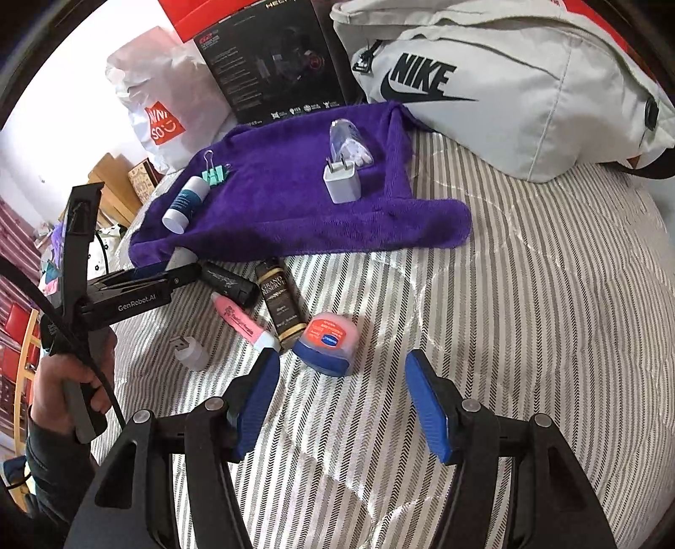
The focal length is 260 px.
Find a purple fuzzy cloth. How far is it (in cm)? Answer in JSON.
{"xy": [273, 206], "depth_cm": 25.3}
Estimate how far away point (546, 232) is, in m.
0.163
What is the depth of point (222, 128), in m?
0.385
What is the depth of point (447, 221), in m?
0.158
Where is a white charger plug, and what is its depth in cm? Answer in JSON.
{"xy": [341, 176], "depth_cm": 20.4}
